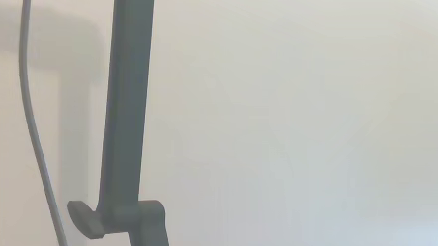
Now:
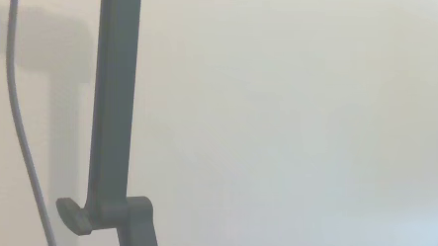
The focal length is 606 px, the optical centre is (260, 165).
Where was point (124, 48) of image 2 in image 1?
[138, 48]
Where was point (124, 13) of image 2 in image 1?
[139, 11]
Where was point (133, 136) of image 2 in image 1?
[143, 140]
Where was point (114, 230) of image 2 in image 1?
[125, 234]
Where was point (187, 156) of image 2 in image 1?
[197, 161]
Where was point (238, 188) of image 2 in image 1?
[248, 194]
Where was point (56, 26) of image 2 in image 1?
[68, 26]
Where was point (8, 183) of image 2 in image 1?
[17, 185]
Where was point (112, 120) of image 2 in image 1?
[125, 120]
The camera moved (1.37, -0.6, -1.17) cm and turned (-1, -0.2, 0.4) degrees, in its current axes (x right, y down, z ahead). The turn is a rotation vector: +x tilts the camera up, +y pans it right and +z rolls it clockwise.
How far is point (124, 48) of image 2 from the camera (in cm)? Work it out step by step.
Match in image 1: (138, 48)
Lens distortion: small
Corrected for the turn = (138, 48) rotated by (1, 0.2, -0.4) degrees = (139, 38)
Parallax in x = 139 - 124 = 15 px
Pixels from centre = 139 - 260 = -121 px
Depth = (focal length * move right - pixels from centre * move ahead) / parallax = (606 * 1.37 - (-121) * (-1.17)) / 15 = (830.22 - 141.57) / 15 = 688.65 / 15 = 45.9 cm
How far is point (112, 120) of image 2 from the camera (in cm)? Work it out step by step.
Match in image 1: (125, 120)
Lens distortion: small
Corrected for the turn = (125, 120) rotated by (1, 0.2, -0.4) degrees = (127, 110)
Parallax in x = 127 - 112 = 15 px
Pixels from centre = 127 - 260 = -133 px
Depth = (focal length * move right - pixels from centre * move ahead) / parallax = (606 * 1.37 - (-133) * (-1.17)) / 15 = (830.22 - 155.61) / 15 = 674.61 / 15 = 45.0 cm
